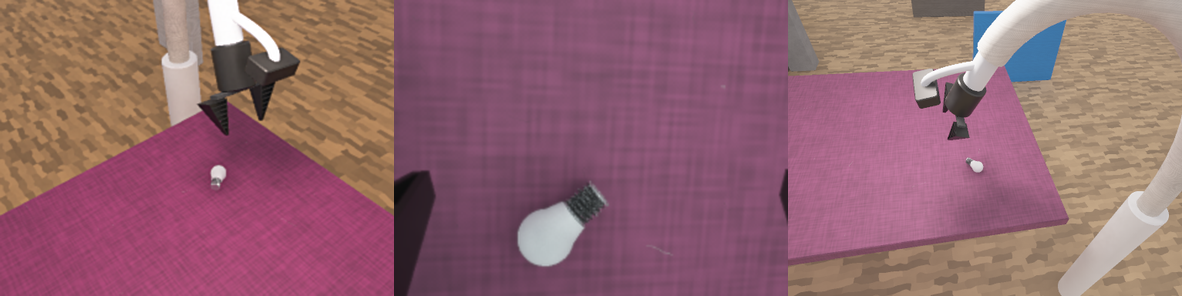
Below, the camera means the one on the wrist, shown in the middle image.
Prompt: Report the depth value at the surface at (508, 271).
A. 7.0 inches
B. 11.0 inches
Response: B

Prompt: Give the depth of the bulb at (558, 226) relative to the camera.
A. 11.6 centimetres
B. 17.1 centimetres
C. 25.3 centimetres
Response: C

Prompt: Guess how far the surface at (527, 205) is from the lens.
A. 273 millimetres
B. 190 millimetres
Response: A

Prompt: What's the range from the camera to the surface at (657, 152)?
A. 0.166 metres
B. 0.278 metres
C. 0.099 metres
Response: B

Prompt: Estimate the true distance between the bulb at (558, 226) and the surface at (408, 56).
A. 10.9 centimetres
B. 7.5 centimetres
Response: A

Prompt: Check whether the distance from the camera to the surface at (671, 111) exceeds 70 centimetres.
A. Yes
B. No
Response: B

